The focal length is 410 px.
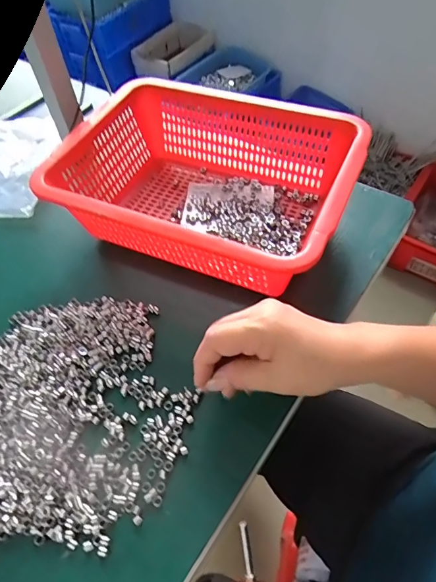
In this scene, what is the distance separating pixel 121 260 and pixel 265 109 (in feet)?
0.791

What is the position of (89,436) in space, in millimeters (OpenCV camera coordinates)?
(-111, 126, 354)

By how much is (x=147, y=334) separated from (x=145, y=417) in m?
0.084

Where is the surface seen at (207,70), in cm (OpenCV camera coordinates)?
(-4.6, -92.2, 173.3)

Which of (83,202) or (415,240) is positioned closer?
(83,202)

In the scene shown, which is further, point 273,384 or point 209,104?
point 209,104

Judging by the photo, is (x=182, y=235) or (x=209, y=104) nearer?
(x=182, y=235)

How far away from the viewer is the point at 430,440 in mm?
485

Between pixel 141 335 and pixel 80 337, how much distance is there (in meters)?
0.061

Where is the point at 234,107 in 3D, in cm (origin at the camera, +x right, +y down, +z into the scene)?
(2.0, -21.8, 49.2)

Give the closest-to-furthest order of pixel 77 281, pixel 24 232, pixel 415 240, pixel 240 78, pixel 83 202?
1. pixel 83 202
2. pixel 77 281
3. pixel 24 232
4. pixel 415 240
5. pixel 240 78

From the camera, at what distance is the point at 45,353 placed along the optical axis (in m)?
0.402

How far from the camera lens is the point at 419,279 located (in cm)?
139.8

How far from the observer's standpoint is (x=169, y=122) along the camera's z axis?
1.790 ft

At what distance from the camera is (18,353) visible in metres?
0.405

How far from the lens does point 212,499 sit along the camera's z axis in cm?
32.8

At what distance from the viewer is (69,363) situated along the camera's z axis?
39.2 cm

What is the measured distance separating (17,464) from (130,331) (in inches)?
5.86

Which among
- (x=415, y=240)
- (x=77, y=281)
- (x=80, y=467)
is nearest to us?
(x=80, y=467)

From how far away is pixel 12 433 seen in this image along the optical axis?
0.355 meters

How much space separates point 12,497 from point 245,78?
1801 mm

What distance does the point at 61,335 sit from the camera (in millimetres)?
413

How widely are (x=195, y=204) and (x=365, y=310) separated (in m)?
1.005
